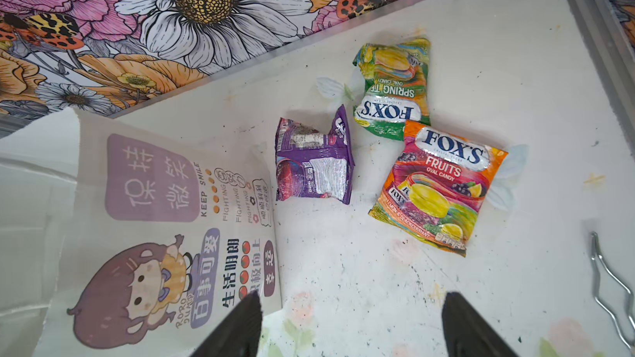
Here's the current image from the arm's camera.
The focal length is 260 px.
A gripper heading camera-left to come level with the green packet seen at 394,68 halts here. Which error is this, stopped short or overshot?
overshot
Scanning the photo bottom row first and moving up, which gets encountered later, the green packet seen at 394,68 or the purple packet seen at 314,156?
the green packet
From the wrist camera's view, on which side of the gripper, right or left, could another object sit while sharing the green packet seen at 394,68's side?
right
